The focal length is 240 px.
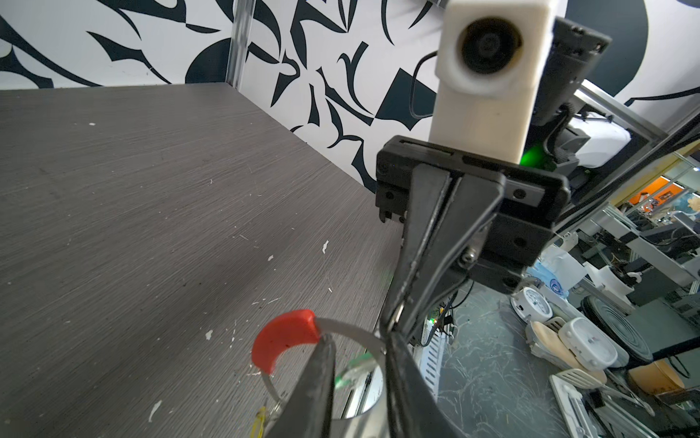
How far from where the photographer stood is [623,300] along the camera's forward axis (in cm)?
95.1

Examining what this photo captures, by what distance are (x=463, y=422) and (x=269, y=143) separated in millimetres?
674

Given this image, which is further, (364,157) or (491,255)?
(364,157)

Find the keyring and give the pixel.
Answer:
(283, 339)

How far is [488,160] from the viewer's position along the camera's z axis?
0.432 feet

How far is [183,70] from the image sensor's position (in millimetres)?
665

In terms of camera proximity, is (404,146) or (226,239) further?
(226,239)

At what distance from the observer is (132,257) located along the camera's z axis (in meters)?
0.320

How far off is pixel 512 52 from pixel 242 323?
14.79 inches

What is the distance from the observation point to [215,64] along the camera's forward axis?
73.6cm

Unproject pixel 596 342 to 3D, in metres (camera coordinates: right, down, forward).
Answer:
(0.526, 0.277, 0.543)

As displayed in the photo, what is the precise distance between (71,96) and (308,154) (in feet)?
1.527

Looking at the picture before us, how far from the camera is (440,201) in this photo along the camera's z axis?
119 mm

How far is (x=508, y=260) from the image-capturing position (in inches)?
5.67

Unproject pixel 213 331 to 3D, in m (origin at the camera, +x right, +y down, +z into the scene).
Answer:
(-0.183, 0.143, 0.306)

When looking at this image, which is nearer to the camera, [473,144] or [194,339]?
[473,144]

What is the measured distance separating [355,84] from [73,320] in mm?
681

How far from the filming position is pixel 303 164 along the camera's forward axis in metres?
0.656
